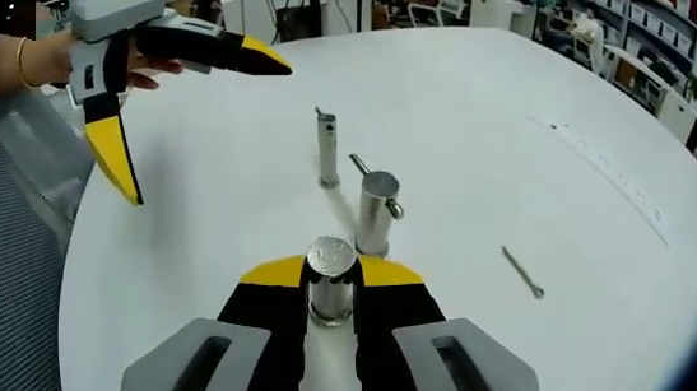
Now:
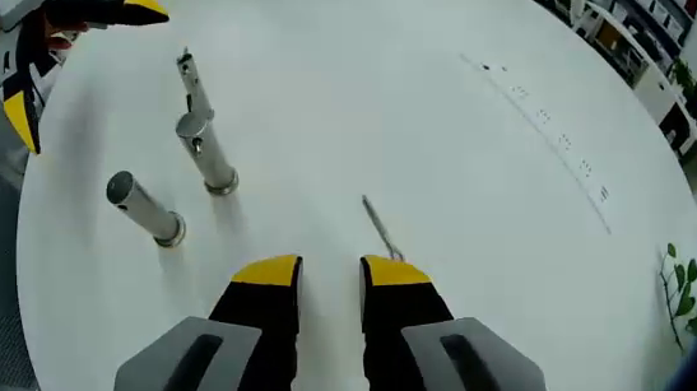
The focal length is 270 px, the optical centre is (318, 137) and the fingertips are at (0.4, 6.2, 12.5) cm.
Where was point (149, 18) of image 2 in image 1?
[267, 68]
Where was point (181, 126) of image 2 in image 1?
[367, 186]
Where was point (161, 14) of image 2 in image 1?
[283, 66]
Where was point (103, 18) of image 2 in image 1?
[208, 60]
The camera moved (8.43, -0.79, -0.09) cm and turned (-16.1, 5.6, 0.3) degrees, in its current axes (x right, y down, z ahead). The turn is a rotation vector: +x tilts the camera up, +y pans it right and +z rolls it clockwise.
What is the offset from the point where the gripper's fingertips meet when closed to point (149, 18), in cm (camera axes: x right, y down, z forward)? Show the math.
Match in image 1: (267, 68)
Lens distortion: too large to triangulate
Depth by eye ~ 18.2 cm
Right of the camera ~ -14.5 cm
Down from the camera ~ -10.3 cm
Offset = (right, down, depth) - fingertips = (-14.5, -10.3, 18.2) - (0.4, 6.2, 12.5) = (-14.9, -16.5, 5.7) cm
Is that point where the fingertips would close? no
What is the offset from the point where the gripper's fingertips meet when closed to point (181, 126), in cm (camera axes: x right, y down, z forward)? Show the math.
Match in image 1: (367, 186)
Lens distortion: too large to triangulate
Depth by eye ~ 13.3 cm
Right of the camera ~ -7.4 cm
Down from the camera ~ -0.6 cm
Offset = (right, down, depth) - fingertips = (-7.4, -0.6, 13.3) - (0.4, 6.2, 12.5) = (-7.8, -6.8, 0.8) cm
Is that point where the fingertips would close? no
